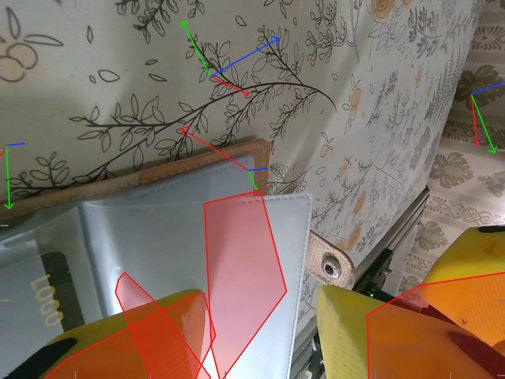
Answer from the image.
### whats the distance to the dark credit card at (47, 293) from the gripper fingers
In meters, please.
Around 0.056 metres

